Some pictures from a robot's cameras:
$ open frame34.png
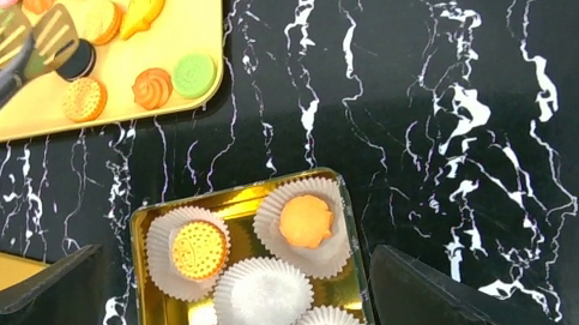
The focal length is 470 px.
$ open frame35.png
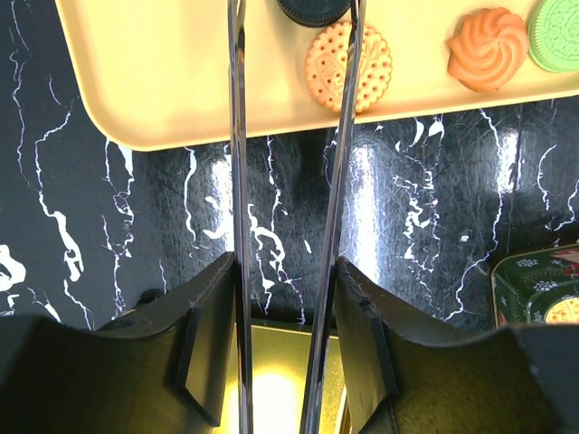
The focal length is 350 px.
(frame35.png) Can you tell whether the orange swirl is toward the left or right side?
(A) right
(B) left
(A)
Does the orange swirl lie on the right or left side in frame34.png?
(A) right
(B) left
(B)
